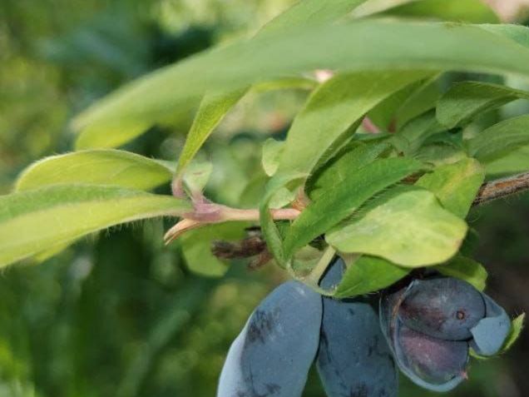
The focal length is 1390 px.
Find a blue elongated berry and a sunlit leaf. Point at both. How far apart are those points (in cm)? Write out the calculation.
Blue elongated berry: at (269, 364), depth ≈ 17.6 cm
Sunlit leaf: at (96, 170), depth ≈ 18.1 cm
Gap in the image plane ≈ 3.4 cm
Depth gap = 18.1 - 17.6 = 0.5 cm
Total distance = √(gap in the image plane² + depth gap²) = √(3.4² + 0.5²) = 3.4 cm
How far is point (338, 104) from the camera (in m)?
0.17
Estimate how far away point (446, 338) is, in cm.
17.2
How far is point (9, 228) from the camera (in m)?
0.16
